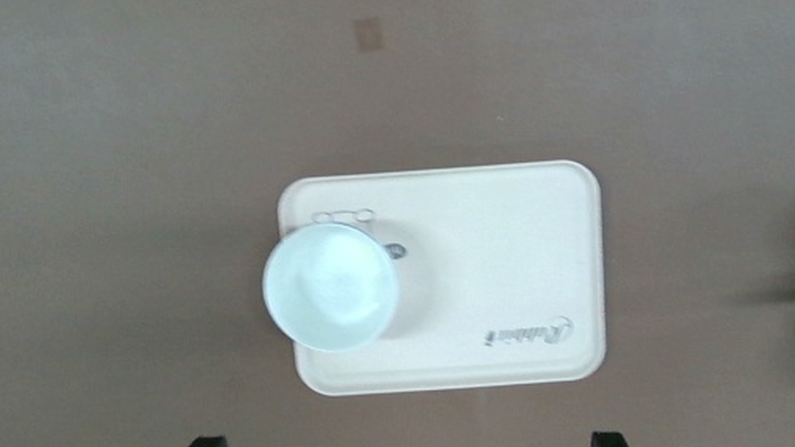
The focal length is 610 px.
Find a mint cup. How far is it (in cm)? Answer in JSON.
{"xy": [332, 289], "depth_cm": 58.9}
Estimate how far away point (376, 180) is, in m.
0.588
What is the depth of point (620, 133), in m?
0.581
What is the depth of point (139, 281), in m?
0.607
